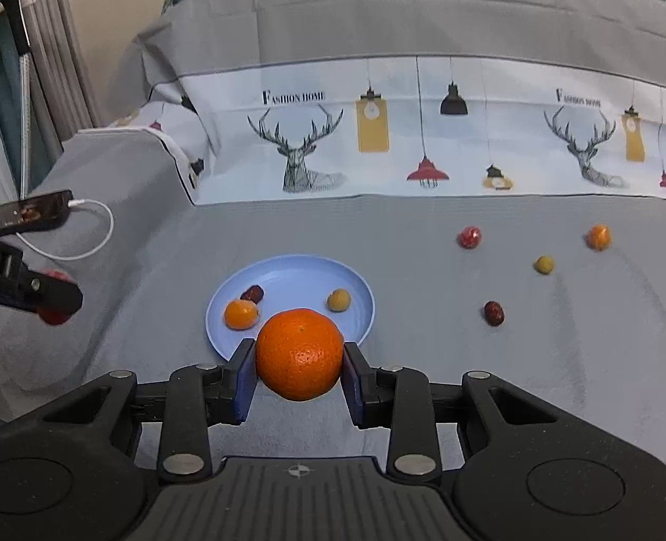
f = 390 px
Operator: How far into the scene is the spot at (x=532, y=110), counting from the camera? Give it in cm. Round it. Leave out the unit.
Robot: 69
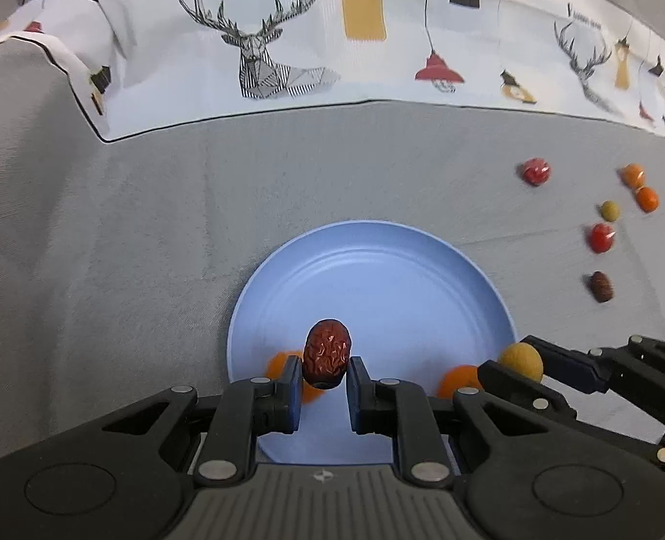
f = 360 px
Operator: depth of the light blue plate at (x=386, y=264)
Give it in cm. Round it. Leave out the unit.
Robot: 27
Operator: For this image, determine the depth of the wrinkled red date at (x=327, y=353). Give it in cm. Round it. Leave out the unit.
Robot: 15
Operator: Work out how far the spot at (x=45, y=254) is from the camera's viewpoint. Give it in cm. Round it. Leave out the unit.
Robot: 22
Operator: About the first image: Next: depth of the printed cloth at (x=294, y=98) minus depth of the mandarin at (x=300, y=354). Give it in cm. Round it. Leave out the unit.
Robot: 61
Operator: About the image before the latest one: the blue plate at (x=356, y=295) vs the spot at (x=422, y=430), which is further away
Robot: blue plate at (x=356, y=295)
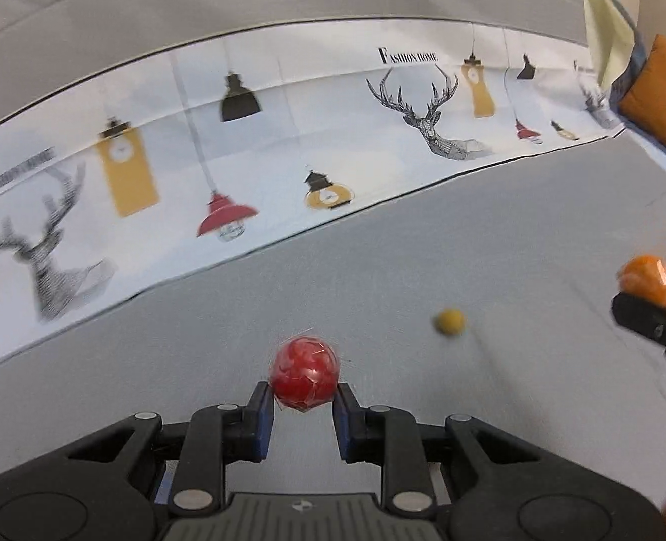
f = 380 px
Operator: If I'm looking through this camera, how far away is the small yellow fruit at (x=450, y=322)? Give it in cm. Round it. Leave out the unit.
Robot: 34
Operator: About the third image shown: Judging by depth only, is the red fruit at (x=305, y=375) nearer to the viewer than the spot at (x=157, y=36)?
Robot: Yes
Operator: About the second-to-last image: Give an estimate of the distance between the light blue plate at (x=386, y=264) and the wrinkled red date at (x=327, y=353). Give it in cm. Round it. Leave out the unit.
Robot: 14
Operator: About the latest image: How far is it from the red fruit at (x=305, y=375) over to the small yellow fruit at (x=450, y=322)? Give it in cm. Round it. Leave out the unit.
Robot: 24
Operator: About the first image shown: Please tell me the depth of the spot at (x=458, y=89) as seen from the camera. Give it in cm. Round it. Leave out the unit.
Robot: 69
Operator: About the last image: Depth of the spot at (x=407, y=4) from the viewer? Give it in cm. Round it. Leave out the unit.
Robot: 49
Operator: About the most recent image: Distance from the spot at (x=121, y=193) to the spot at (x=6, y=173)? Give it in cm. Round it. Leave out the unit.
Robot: 18
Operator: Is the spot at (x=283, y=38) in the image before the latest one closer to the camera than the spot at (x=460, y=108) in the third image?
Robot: Yes
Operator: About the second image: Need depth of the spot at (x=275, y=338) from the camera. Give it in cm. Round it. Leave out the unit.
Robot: 23
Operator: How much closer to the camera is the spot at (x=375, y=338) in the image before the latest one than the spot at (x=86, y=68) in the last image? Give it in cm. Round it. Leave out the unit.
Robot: 9
